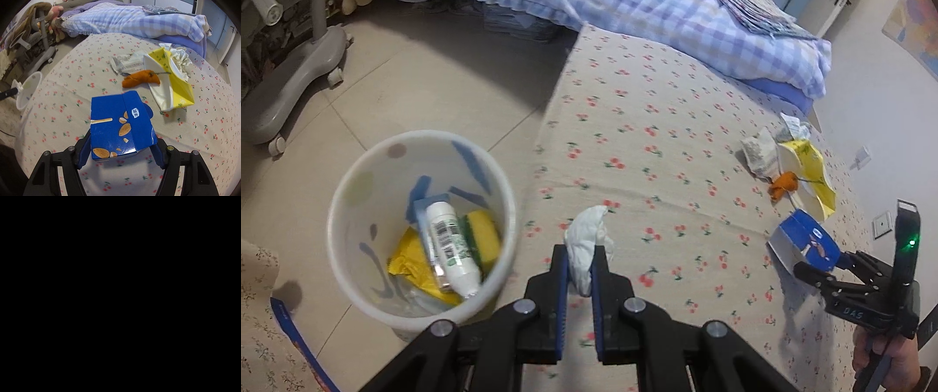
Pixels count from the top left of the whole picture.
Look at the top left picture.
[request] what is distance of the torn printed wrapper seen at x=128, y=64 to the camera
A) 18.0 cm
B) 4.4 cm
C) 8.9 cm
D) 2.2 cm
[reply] A) 18.0 cm
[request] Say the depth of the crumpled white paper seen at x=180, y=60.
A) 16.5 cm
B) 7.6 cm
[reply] A) 16.5 cm
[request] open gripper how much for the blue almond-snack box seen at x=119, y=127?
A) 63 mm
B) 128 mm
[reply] A) 63 mm
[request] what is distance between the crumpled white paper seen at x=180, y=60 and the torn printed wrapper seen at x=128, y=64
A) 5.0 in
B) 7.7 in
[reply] A) 5.0 in
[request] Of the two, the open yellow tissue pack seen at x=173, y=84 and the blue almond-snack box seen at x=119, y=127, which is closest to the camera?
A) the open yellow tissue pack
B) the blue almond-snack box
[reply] B) the blue almond-snack box
